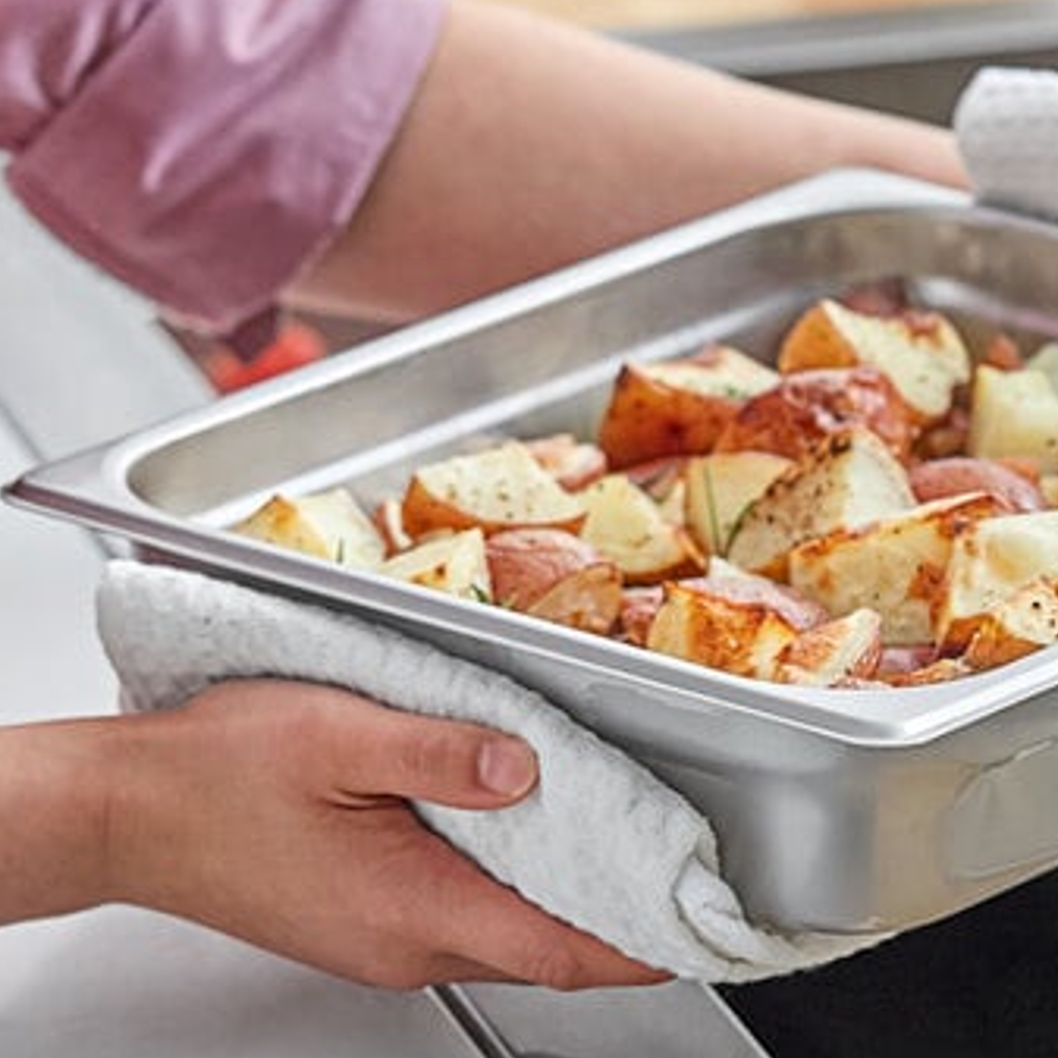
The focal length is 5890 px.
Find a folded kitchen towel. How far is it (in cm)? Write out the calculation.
Position in the image: (525, 846)
Edge pixels: (111, 563), (833, 959)
Size in pixels = sqrt((833 - 111)**2 + (959 - 563)**2) = 823 px
Real size ~ 19.4 cm
Distance = focal length * real size / size in pixels = 5890 * 19.4 / 823 = 138.8 cm
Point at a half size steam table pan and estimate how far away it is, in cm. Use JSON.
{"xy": [1015, 723], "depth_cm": 134.1}
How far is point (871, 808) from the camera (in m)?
1.333
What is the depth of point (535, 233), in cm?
178.1
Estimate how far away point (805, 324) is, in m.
1.580
